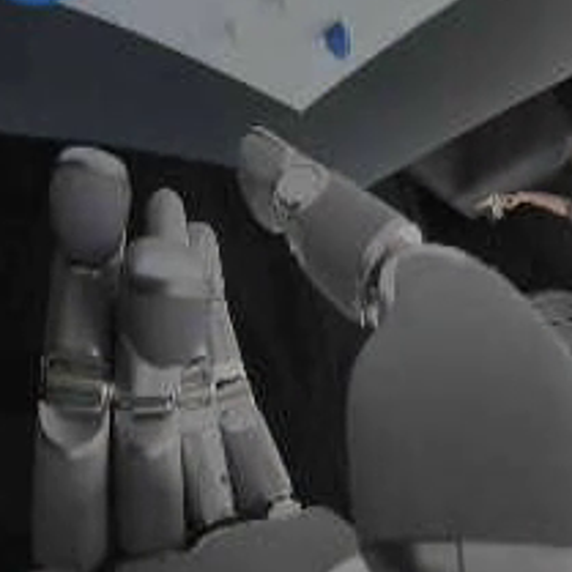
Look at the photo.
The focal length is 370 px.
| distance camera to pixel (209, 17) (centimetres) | 23.7 |
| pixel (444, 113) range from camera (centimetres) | 57.3 |
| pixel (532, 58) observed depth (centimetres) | 45.0 |
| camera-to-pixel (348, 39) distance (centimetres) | 28.7 |
